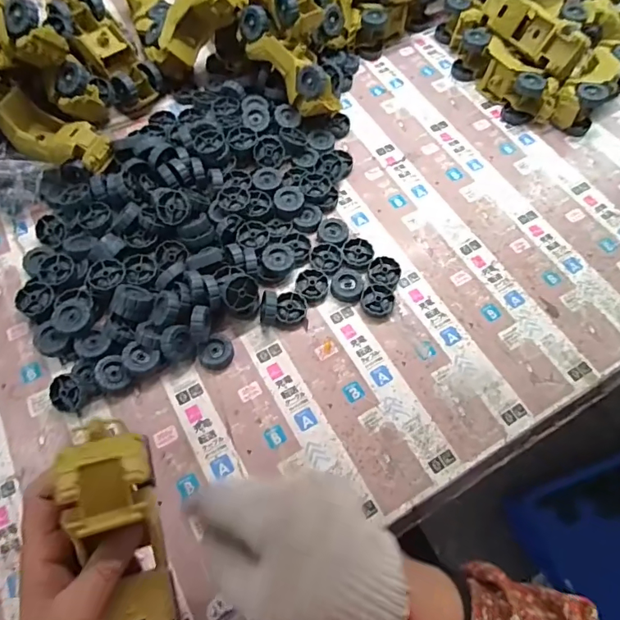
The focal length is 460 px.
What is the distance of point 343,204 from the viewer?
0.609 metres

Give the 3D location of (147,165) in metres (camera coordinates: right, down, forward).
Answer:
(-0.208, -0.185, 0.592)

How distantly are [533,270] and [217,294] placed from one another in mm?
381

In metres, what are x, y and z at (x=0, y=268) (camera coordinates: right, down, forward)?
(-0.372, -0.050, 0.555)

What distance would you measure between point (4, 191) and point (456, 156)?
58.4cm

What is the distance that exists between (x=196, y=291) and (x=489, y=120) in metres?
0.499

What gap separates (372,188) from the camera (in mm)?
619

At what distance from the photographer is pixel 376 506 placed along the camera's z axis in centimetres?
44.3

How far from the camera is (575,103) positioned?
633 millimetres

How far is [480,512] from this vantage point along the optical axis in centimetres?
107.9

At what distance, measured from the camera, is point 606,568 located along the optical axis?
1057 mm

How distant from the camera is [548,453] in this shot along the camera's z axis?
3.744 feet

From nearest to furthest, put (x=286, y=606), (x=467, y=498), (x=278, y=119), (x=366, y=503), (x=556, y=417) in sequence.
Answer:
(x=286, y=606), (x=366, y=503), (x=556, y=417), (x=278, y=119), (x=467, y=498)

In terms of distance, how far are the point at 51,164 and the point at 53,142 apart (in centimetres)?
2.7

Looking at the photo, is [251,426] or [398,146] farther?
[398,146]

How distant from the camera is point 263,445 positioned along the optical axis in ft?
1.530

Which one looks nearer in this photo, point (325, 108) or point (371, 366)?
point (371, 366)

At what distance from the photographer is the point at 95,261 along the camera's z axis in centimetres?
52.6

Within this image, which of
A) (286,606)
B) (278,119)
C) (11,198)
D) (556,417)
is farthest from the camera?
(278,119)

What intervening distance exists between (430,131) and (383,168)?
0.107 m

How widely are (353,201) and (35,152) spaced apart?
40.9 centimetres

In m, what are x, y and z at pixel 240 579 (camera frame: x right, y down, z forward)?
(-0.043, 0.167, 0.283)

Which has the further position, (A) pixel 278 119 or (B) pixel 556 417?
(A) pixel 278 119
